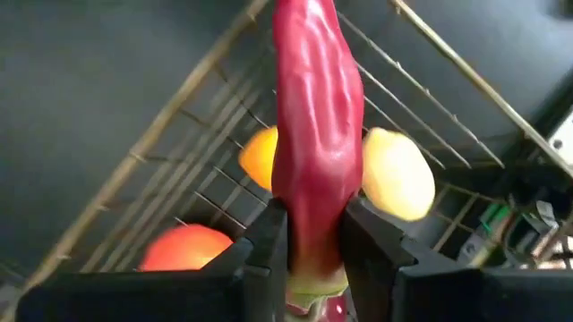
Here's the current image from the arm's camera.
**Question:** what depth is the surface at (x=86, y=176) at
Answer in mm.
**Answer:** 251 mm

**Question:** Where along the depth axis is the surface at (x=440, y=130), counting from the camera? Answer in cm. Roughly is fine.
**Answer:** 30 cm

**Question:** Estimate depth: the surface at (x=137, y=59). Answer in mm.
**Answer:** 249 mm

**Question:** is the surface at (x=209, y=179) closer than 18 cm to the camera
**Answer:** No

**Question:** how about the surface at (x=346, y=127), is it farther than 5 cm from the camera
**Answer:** Yes

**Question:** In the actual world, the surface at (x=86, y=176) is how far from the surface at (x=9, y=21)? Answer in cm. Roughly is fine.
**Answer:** 14 cm

